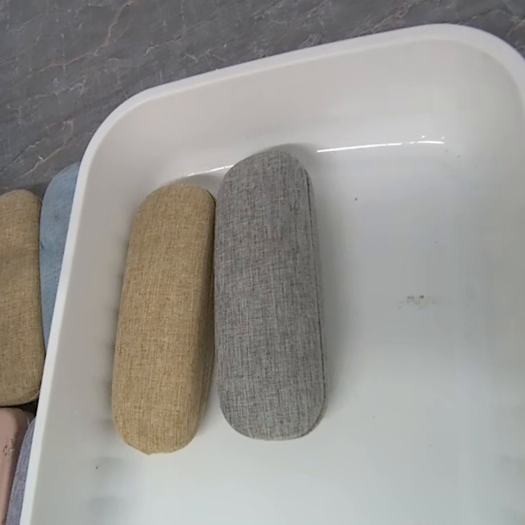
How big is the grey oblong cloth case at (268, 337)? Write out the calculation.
Real size: about 15.7 cm
Edges: (259, 152), (274, 439)
Apparent size = sqrt((274 - 259)^2 + (439 - 152)^2) = 287 px
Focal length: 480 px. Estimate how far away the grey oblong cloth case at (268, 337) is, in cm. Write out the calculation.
Distance from the camera = focal length * real size / apparent size = 480 * 15.7 / 287 = 26.3 cm
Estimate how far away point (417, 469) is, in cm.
24.7
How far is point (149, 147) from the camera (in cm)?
31.8
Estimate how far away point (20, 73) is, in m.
0.472
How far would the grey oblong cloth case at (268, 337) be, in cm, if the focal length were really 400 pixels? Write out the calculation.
Distance from the camera = focal length * real size / apparent size = 400 * 15.7 / 287 = 21.9 cm
